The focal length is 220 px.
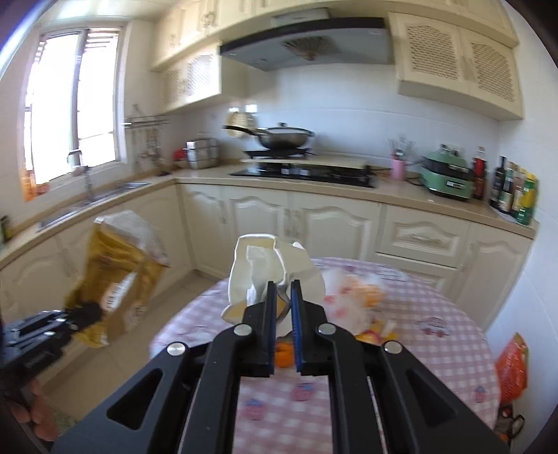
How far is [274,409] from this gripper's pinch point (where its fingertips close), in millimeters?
191

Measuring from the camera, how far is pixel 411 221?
29.55 inches

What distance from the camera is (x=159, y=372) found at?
0.050m

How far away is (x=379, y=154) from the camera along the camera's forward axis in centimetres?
119.1

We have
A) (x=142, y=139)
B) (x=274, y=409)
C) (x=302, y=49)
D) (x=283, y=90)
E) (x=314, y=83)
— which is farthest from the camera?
(x=142, y=139)

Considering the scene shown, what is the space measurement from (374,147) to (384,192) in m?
0.577

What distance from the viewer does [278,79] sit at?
4.174ft

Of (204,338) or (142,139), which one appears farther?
(142,139)

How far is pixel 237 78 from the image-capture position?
4.157 feet

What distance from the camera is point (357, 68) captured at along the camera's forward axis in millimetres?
1014

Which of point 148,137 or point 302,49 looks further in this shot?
point 148,137

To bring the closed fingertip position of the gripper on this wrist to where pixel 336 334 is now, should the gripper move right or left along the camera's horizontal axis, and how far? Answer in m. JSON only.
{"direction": "right", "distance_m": 0.019}

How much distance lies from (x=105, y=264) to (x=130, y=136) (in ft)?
5.928

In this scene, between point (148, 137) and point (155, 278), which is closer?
point (155, 278)

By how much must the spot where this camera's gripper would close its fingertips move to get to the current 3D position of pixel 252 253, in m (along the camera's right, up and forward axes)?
(-0.022, 0.022, 0.028)

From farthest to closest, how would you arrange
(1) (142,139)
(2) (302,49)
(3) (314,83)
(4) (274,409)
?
(1) (142,139) → (3) (314,83) → (2) (302,49) → (4) (274,409)

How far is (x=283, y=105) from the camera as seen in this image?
1.346 meters

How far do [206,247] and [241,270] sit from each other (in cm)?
134.0

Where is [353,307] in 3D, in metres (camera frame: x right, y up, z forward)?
(0.108, -0.110, 0.295)

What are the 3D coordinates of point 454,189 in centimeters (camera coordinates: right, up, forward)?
(75.6, 19.1, 69.8)

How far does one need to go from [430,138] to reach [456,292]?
901mm

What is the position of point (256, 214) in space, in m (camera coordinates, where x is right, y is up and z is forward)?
(-0.123, 0.097, 1.093)

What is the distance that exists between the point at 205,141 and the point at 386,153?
1.302 m

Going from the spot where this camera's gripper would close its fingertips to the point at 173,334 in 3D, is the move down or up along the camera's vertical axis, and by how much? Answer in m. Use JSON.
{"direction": "down", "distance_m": 0.132}

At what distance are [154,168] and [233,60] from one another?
3.705 feet

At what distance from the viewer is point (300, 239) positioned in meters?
1.028

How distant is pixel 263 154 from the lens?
3.721 feet
